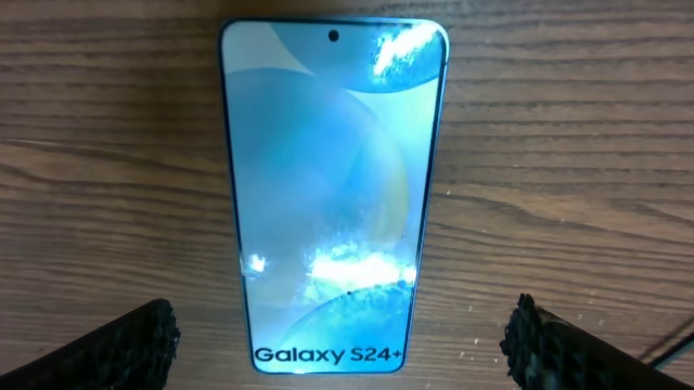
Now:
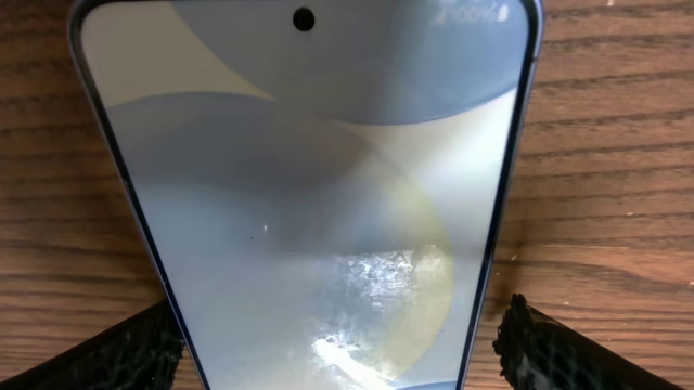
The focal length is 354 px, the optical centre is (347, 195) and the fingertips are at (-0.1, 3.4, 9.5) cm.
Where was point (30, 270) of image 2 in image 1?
[144, 181]
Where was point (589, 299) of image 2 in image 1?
[498, 228]
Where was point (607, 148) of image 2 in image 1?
[497, 122]
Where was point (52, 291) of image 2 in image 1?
[152, 198]
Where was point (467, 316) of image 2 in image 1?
[417, 236]
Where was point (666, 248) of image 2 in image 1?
[541, 192]
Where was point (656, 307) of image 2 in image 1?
[543, 237]
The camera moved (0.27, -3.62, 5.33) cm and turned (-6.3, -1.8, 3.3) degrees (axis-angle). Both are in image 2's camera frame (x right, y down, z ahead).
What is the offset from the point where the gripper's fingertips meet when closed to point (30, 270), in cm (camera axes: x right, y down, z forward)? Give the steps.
Same point in image 1: (144, 181)
Lens distortion: small
Without the rotation = (144, 181) rotated by (6.3, 1.8, -3.3) degrees = (155, 154)
Disparity in x = 155 - 30 = 125 px
Pixels from centre = 155 - 347 = -192 px
Depth = (focal length * move right - pixels from centre * move ahead) / disparity = (354 * 0.27 - (-192) * 5.33) / 125 = (95.58 - (-1023.36)) / 125 = 1118.94 / 125 = 9.0 cm
Right of the camera = (x - centre x) * depth / focal length = (30 - 347) * 9.0 / 354 = -8.1 cm
Down from the camera = (y - centre y) * depth / focal length = (270 - 195) * 9.0 / 354 = 1.9 cm
From the fingertips = (right, down, depth) - fingertips = (-8.1, 1.9, 9.0) - (-0.1, 3.4, 9.5) = (-8.0, -1.5, -0.5) cm
Between the fingers? no
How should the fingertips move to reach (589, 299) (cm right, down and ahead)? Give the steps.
Same point in image 1: (498, 228)
Lens distortion: small
Without the rotation = (498, 228) rotated by (6.3, 1.8, -3.3) degrees = (511, 180)
Disparity in y = 180 - 299 = -119 px
Pixels from centre = 180 - 195 = -15 px
Depth = (focal length * move down - pixels from centre * move ahead) / disparity = (354 * (-3.62) - (-15) * 5.33) / (-119) = (-1281.48 - (-79.95)) / (-119) = -1201.53 / (-119) = 10.1 cm
Right of the camera = (x - centre x) * depth / focal length = (589 - 347) * 10.1 / 354 = 6.9 cm
Down from the camera = (y - centre y) * depth / focal length = (299 - 195) * 10.1 / 354 = 3.0 cm
From the fingertips = (right, down, depth) - fingertips = (6.9, 3.0, 10.1) - (-0.1, 3.4, 9.5) = (7.0, -0.4, 0.6) cm
Between the fingers? no
